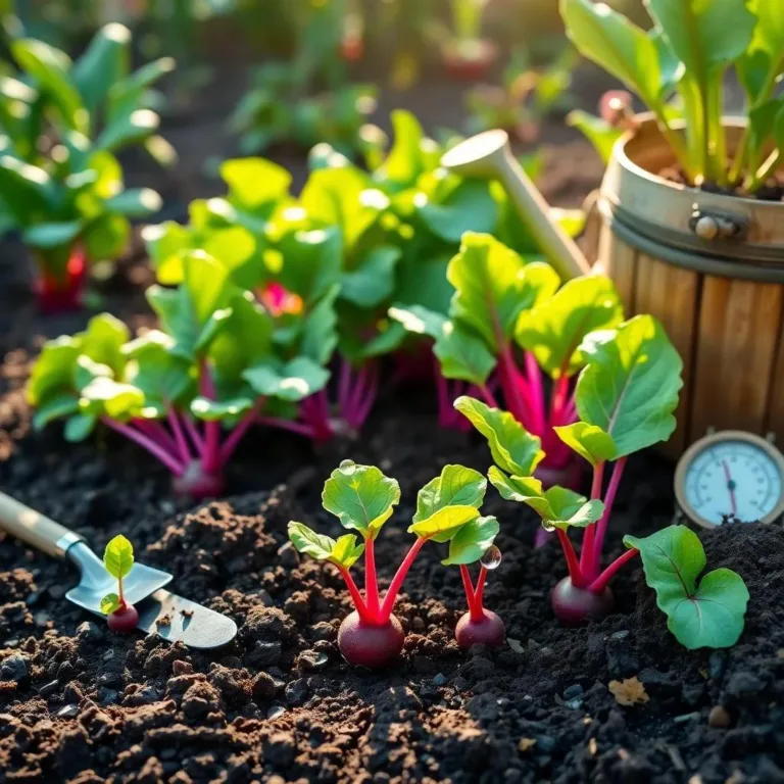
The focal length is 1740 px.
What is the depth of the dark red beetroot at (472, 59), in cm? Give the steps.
Opposite edges: (441, 56), (497, 56)
True size: about 7.7 cm
Size in the image = 497 - 441 = 56 px
Distance = focal length * true size / size in the image = 1740 * 7.7 / 56 = 239.2 cm
